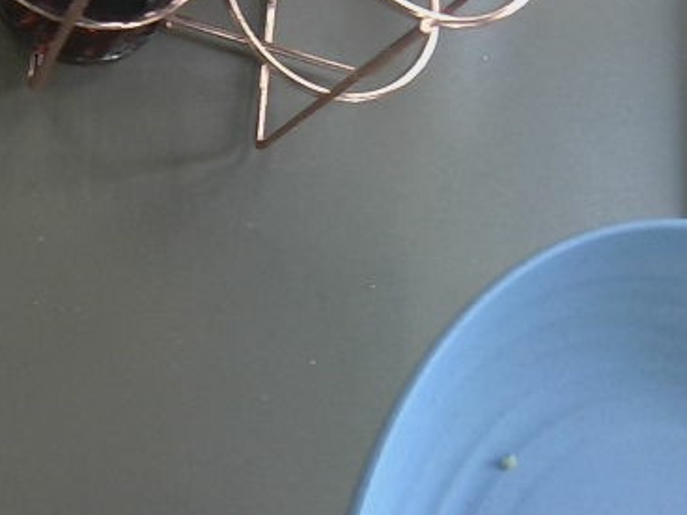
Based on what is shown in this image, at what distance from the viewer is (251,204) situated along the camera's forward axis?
1.092 feet

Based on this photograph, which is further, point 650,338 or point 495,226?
point 495,226

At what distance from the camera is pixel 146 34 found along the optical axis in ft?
0.99

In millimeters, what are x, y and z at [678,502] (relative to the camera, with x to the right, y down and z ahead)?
(78, 58, 212)

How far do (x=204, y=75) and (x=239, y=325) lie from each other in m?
0.10

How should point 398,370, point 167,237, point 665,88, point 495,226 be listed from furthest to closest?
point 665,88, point 495,226, point 398,370, point 167,237

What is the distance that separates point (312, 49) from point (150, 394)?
0.16m

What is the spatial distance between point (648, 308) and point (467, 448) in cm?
5.6

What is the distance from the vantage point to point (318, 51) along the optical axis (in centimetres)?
36.3

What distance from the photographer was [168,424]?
0.30m

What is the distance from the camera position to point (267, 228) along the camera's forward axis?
33.5cm

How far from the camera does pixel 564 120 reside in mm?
428

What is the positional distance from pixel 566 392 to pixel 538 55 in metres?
0.26

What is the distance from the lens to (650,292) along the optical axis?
20.9 cm

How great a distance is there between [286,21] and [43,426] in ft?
0.62

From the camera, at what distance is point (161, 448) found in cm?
29.6

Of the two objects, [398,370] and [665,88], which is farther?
[665,88]

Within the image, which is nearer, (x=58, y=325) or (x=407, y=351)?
(x=58, y=325)

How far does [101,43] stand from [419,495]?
7.38 inches

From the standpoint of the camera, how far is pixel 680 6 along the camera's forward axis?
489 mm

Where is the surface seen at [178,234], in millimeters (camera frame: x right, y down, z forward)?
(-61, -9, 315)

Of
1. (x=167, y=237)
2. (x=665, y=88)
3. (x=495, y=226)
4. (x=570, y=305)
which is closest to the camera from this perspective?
(x=570, y=305)

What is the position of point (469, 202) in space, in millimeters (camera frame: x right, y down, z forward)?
(55, -24, 388)
